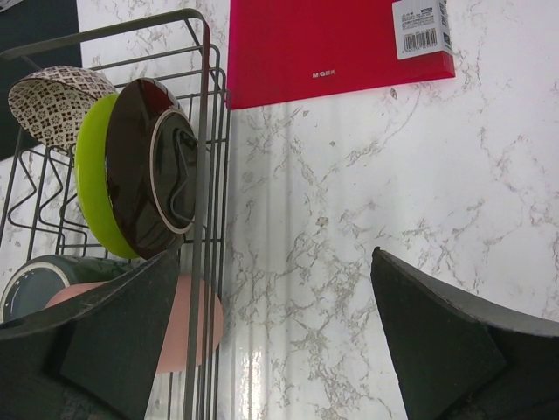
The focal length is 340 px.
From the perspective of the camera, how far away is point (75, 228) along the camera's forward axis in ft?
1.38

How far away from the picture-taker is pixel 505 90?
32.0cm

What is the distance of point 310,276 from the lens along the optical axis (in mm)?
330

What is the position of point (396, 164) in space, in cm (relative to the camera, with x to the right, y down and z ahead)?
(11.6, -4.6, 33.2)

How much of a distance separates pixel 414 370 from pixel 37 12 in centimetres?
70.4

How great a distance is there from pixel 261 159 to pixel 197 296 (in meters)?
0.18

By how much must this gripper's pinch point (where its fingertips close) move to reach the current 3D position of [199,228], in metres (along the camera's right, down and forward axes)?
(-0.061, -0.006, 0.125)

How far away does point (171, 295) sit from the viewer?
141 millimetres

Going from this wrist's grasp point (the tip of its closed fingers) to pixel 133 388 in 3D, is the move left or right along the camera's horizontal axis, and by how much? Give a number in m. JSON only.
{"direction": "left", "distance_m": 0.042}

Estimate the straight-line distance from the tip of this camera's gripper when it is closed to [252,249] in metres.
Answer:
0.21

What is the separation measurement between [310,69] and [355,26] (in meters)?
0.07

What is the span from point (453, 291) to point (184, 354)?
0.770 feet

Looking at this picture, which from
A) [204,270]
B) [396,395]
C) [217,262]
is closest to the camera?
[396,395]

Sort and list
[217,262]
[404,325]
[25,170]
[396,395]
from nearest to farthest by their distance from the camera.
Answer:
1. [404,325]
2. [396,395]
3. [217,262]
4. [25,170]

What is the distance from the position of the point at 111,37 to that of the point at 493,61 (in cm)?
48.2

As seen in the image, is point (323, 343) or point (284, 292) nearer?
point (323, 343)

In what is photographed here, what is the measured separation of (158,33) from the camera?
1.496ft

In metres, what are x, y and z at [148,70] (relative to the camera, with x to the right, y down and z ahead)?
(-0.170, -0.185, 0.447)

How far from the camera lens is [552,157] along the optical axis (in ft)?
0.97

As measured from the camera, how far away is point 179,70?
433 mm

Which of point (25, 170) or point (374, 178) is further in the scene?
point (25, 170)

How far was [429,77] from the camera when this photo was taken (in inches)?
13.33

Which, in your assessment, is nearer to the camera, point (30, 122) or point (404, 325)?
point (404, 325)

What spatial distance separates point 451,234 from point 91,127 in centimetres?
31.2

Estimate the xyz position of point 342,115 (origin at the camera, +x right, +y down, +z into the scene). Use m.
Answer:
(0.068, -0.100, 0.359)

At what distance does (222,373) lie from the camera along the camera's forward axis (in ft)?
1.09

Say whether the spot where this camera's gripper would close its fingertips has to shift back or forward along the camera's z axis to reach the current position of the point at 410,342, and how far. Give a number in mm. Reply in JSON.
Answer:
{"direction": "back", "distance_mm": 42}
